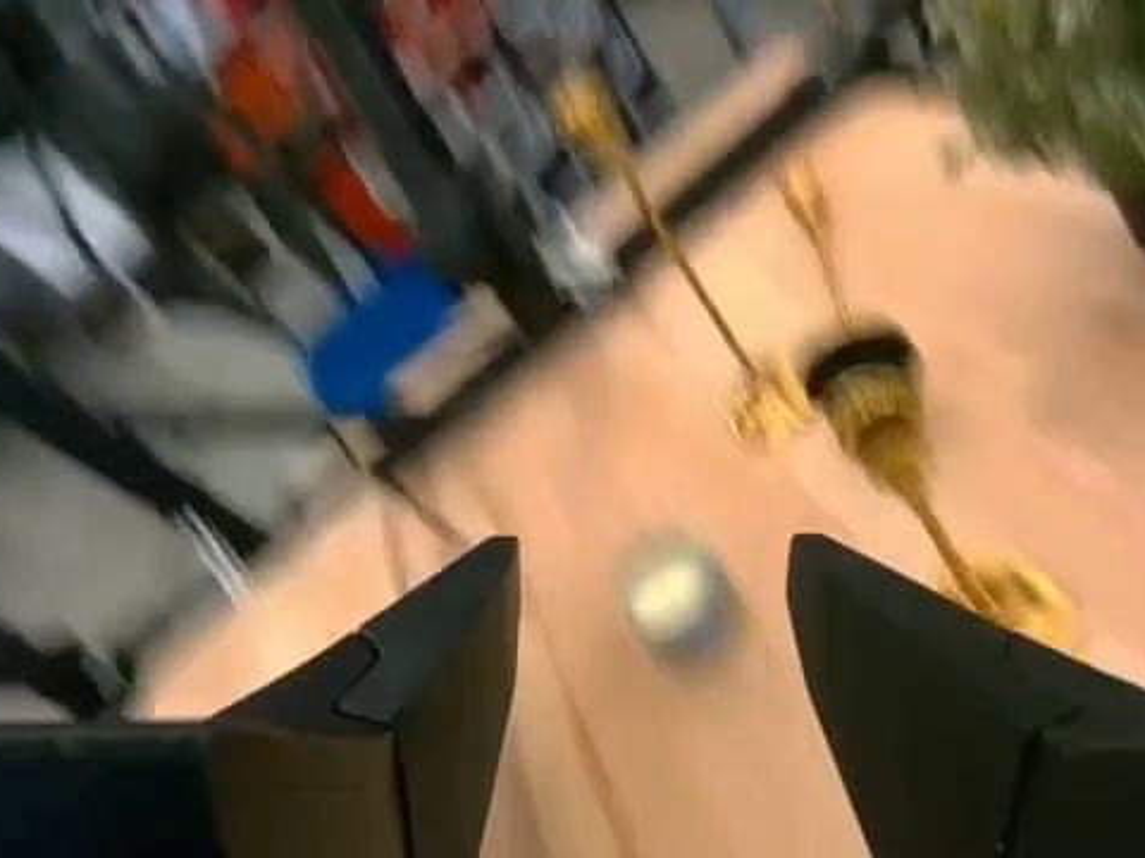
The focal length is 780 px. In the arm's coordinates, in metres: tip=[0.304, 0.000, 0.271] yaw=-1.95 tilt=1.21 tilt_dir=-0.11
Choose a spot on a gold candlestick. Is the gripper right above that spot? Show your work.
Gold candlestick: at (769, 406)
Going straight down, the gripper lands: below the picture
Error right in the picture ≈ -0.061 m
Error up in the picture ≈ 0.313 m
Picture right, in the arm's axes = (cos(yaw), sin(yaw)) = (cos(-1.95), sin(-1.95)) = (-0.370, -0.929)
Picture up, in the arm's axes = (-sin(yaw), cos(yaw)) = (0.929, -0.370)
Move = error right × picture right + error up × picture up = -0.061 × (-0.370, -0.929) + 0.313 × (0.929, -0.370) = (0.313, -0.059) m
Target = tip + move = (0.304, 0.000) + (0.313, -0.059) = (0.617, -0.059) m
Length of the move = √(0.313² + (-0.059)²) = 0.319 m
Lined up (within 0.02 m)? 0.319 ≥ 0.02, so no
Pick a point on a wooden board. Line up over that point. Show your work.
Wooden board: at (1134, 408)
Going straight down, the gripper lands: below the picture
Error right in the picture ≈ 0.114 m
Error up in the picture ≈ 0.208 m
Picture right, in the arm's axes = (cos(yaw), sin(yaw)) = (cos(-1.95), sin(-1.95)) = (-0.370, -0.929)
Picture up, in the arm's axes = (-sin(yaw), cos(yaw)) = (0.929, -0.370)
Move = error right × picture right + error up × picture up = 0.114 × (-0.370, -0.929) + 0.208 × (0.929, -0.370) = (0.151, -0.183) m
Target = tip + move = (0.304, 0.000) + (0.151, -0.183) = (0.455, -0.183) m
Length of the move = √(0.151² + (-0.183)²) = 0.237 m
Already lined up (within 0.02 m)? 0.237 ≥ 0.02, so no
